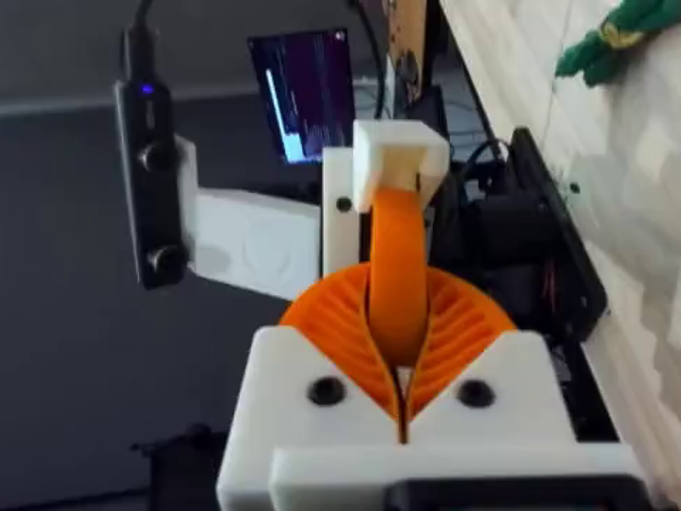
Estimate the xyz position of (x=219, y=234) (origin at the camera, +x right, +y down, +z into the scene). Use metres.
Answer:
(-0.072, -0.012, 0.319)

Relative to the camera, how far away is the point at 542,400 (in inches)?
5.00

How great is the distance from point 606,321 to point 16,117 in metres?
3.578

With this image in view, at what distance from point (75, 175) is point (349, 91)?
1.714 m

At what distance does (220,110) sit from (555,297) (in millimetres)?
2775

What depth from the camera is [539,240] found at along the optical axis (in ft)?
1.414

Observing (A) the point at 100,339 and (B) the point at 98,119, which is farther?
(B) the point at 98,119

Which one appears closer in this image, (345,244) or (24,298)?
(345,244)

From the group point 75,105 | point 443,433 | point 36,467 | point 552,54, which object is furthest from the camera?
point 75,105

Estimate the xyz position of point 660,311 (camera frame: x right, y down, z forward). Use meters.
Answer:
(0.195, 0.034, 0.301)

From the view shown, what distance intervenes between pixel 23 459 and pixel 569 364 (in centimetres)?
254.1

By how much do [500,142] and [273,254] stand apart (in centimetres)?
34.6

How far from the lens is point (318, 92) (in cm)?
204.6

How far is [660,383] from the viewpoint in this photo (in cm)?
30.9

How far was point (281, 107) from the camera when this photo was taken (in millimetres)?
2082

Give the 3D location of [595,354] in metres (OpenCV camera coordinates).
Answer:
(0.200, 0.078, 0.393)

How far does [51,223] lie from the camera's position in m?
2.796

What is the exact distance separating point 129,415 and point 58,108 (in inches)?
76.20

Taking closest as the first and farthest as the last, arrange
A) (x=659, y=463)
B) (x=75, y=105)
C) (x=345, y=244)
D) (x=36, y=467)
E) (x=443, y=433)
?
1. (x=443, y=433)
2. (x=345, y=244)
3. (x=659, y=463)
4. (x=36, y=467)
5. (x=75, y=105)

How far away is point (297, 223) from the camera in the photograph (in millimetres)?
292

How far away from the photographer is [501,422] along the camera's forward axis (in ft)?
0.399

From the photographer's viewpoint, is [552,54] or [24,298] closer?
[552,54]

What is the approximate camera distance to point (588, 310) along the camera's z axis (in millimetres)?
384
